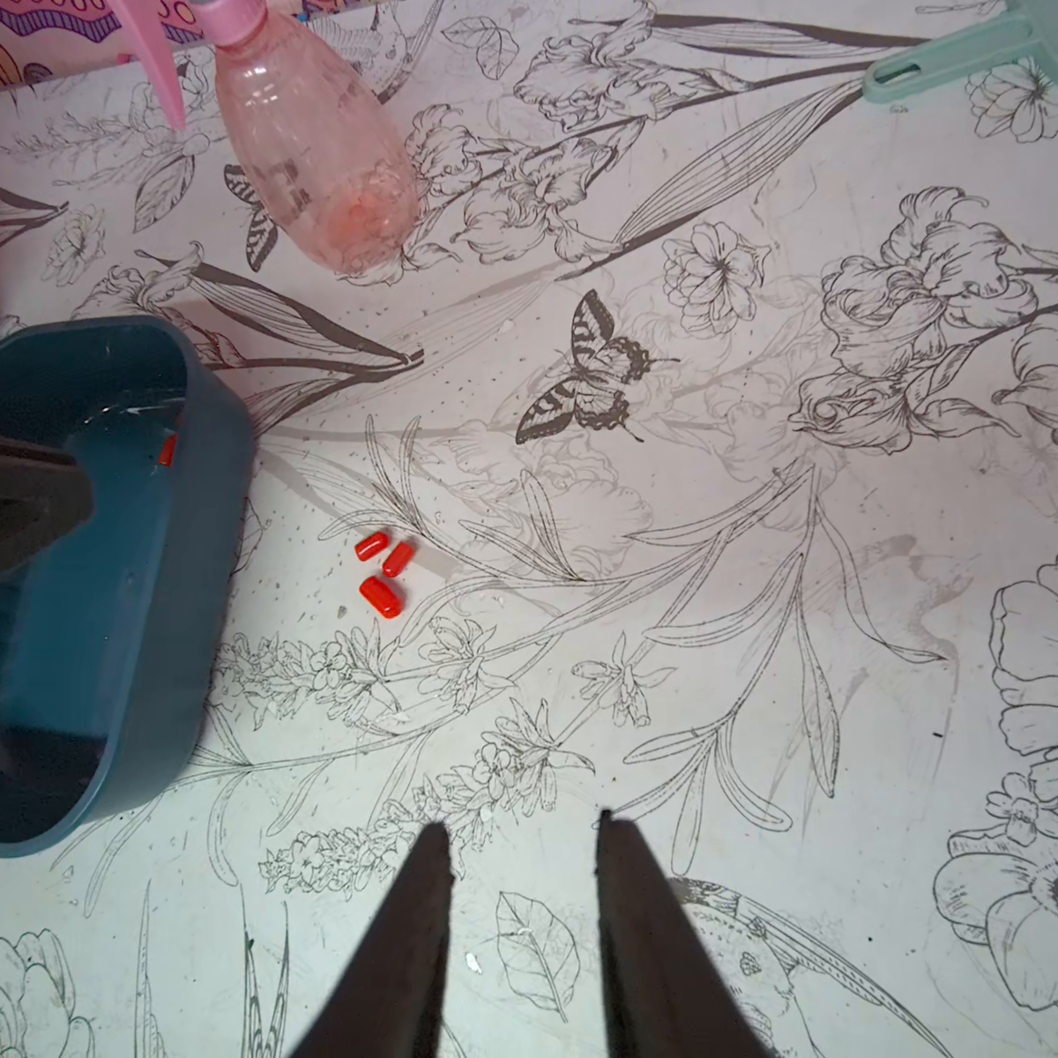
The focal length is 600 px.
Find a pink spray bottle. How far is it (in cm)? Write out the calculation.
Pixel: (320, 148)
Edge pixels: (237, 157), (369, 90)
Span in the image = √((369 − 237)² + (157 − 90)²) = 148 px
Actual span ≈ 7.6 cm
Depth = focal length × actual span / span in the image = 600 × 7.6 / 148 = 30.8 cm
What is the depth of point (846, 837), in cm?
23.9
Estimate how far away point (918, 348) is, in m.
0.283
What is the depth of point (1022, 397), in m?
0.266
